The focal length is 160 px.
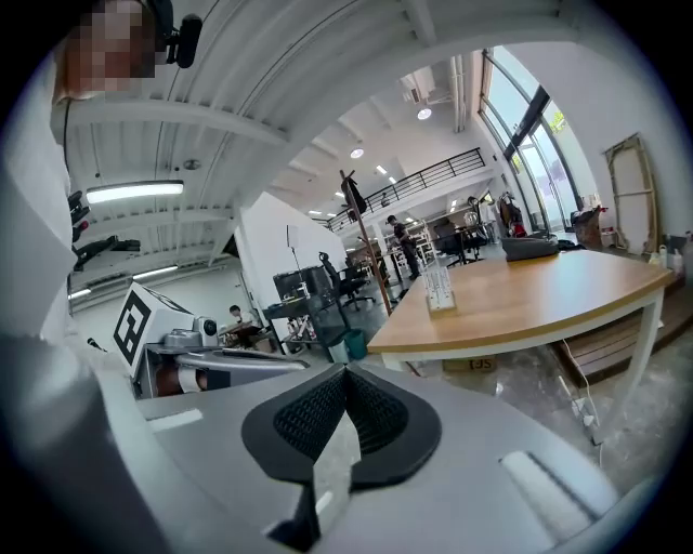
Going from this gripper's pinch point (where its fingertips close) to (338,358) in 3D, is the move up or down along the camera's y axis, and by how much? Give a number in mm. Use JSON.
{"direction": "down", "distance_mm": 798}

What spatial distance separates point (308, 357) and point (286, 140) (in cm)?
292.8

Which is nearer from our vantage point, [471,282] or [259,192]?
[471,282]

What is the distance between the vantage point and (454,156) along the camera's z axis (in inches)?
171.56

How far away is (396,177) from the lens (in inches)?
233.07

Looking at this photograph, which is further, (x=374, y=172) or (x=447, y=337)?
(x=374, y=172)

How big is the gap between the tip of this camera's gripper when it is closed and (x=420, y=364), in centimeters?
151.5

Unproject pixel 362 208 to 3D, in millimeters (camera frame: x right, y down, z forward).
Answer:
(120, -579, 1219)

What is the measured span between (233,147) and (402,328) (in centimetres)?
257.5

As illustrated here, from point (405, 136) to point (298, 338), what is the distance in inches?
281.77

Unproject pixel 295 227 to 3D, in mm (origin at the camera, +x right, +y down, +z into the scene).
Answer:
(-948, -985, 2828)

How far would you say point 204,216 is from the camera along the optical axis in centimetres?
224.9

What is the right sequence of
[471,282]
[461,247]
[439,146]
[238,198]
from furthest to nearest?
[439,146]
[238,198]
[461,247]
[471,282]

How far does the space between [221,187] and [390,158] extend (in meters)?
5.74

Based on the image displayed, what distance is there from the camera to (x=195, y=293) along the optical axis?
356.6 cm

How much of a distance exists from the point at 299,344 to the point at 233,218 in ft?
8.90

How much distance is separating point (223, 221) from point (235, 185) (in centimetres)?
103.5

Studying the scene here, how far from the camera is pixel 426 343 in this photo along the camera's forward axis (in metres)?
0.38

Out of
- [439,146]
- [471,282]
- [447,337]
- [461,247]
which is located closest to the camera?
[447,337]

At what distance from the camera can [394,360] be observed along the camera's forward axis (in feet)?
1.48

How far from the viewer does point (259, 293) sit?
266.7cm

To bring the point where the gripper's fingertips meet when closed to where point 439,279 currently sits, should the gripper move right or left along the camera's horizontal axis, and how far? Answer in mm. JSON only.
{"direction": "right", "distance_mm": 329}

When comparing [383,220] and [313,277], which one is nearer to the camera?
[313,277]

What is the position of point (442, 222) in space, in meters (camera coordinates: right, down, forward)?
(2.082, -1.296, 3.156)

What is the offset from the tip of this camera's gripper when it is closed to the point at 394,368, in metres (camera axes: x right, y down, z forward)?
(0.155, 0.217, 0.356)

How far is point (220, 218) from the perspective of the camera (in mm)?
2500

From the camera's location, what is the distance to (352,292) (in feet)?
9.57
